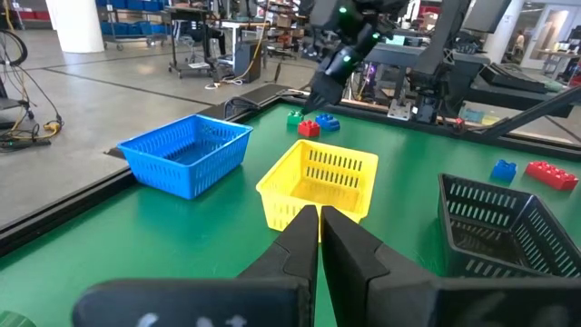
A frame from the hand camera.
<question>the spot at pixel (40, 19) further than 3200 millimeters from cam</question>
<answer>Yes.</answer>
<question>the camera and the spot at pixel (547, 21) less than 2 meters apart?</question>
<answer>No.</answer>
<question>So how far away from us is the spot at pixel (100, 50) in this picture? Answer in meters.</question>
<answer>3.944 meters.</answer>
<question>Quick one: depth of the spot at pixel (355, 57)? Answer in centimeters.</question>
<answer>Somewhere near 50.1 centimeters.</answer>
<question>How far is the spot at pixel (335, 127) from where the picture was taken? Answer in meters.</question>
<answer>About 0.643 meters from the camera.</answer>
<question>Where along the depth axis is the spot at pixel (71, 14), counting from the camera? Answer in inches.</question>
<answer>The depth is 141.7 inches.</answer>
